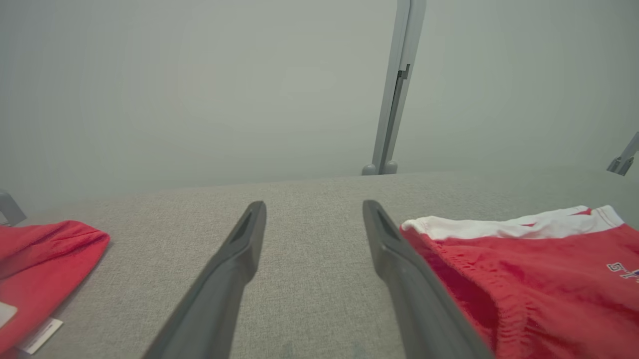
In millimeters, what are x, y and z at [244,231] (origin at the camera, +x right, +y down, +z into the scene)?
(-27, 14, 86)

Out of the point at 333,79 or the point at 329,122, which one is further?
the point at 329,122

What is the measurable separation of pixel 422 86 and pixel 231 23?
0.469 metres

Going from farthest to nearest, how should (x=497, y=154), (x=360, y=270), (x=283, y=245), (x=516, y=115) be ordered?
(x=497, y=154) → (x=516, y=115) → (x=283, y=245) → (x=360, y=270)

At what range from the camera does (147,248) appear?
0.244m

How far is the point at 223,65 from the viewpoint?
51.4cm

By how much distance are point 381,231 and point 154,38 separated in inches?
23.80

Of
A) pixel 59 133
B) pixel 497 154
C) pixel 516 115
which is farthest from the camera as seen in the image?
pixel 497 154

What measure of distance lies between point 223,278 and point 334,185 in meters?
0.315

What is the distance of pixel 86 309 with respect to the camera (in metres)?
0.185

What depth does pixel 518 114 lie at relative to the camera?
71.9 centimetres

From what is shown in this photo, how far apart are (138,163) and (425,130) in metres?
0.761

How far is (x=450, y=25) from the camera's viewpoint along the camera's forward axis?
0.559 metres

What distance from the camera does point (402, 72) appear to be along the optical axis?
0.605m

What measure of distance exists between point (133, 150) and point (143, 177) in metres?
0.072

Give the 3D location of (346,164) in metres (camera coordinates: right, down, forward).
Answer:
(0.071, -0.076, 0.703)

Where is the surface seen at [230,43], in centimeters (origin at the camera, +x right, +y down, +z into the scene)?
(-18.7, -30.4, 49.5)

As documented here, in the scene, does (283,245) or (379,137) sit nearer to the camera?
(283,245)

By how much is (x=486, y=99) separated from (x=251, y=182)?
695 millimetres

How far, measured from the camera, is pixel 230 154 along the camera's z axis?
0.620 meters

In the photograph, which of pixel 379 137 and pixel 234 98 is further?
pixel 379 137

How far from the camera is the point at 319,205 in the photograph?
1.048 feet

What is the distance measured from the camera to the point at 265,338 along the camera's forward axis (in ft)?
0.565
